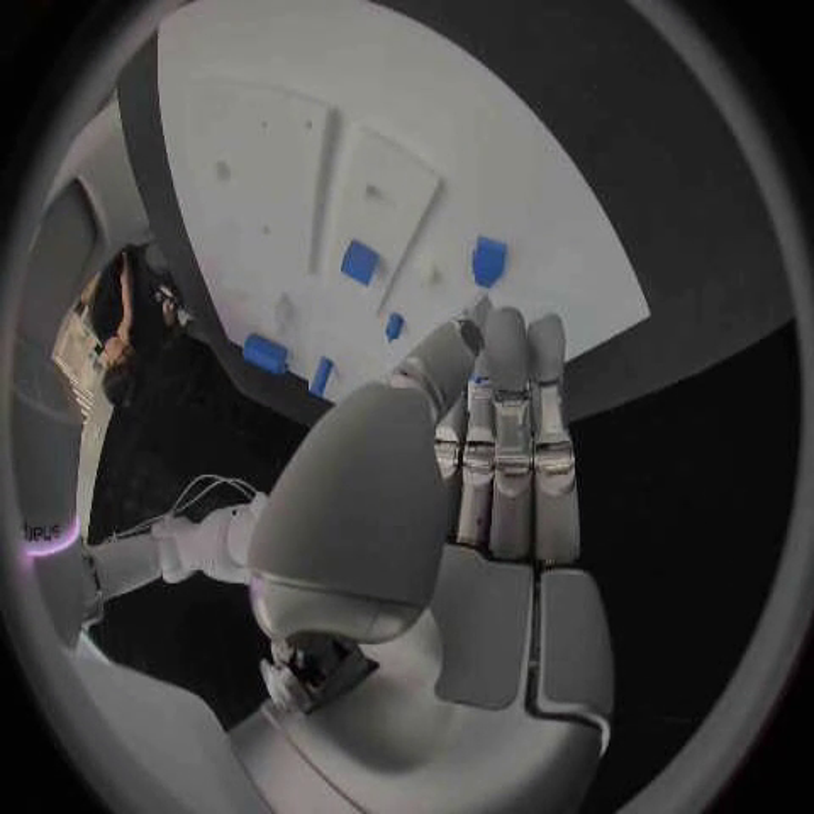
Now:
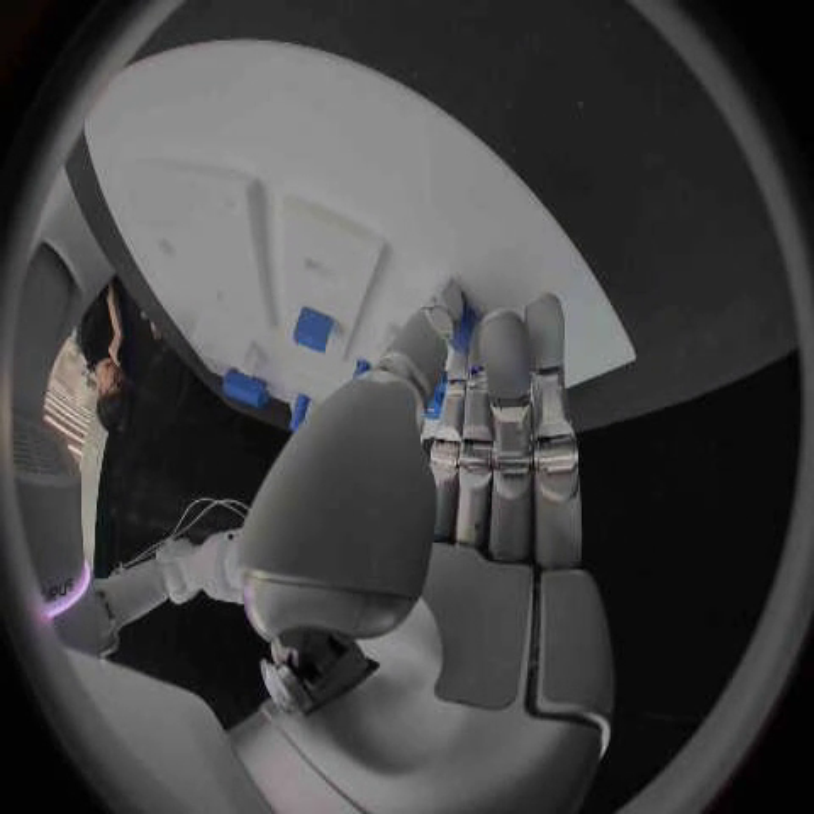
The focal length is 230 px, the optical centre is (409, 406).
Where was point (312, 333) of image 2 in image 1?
[361, 262]
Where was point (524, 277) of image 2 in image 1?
[558, 225]
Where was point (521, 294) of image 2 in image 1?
[555, 242]
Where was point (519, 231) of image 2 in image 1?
[555, 181]
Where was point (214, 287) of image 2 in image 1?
[261, 219]
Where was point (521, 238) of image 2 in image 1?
[556, 187]
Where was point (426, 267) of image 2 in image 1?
[475, 207]
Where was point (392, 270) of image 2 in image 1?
[444, 209]
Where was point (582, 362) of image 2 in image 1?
[606, 321]
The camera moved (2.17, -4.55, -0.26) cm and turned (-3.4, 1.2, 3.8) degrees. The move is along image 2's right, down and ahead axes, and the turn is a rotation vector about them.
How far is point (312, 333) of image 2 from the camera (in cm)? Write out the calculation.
Match in image 1: (361, 262)
Lens distortion: too large to triangulate
Estimated depth ≈ 13.9 cm
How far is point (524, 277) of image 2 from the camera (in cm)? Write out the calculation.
Match in image 1: (558, 225)
Lens distortion: too large to triangulate
Estimated depth ≈ 10.2 cm
